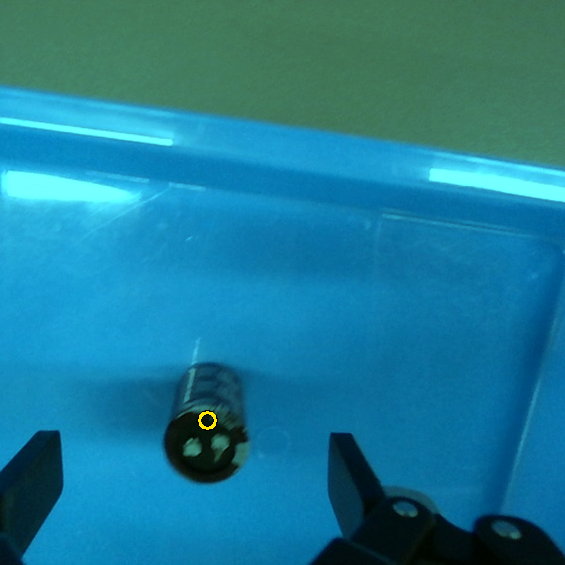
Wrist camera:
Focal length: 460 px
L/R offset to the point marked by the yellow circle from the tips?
Roughly 0.5 centimeters to the right for the point marked by the yellow circle.
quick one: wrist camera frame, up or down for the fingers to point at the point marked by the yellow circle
In the picture, up.
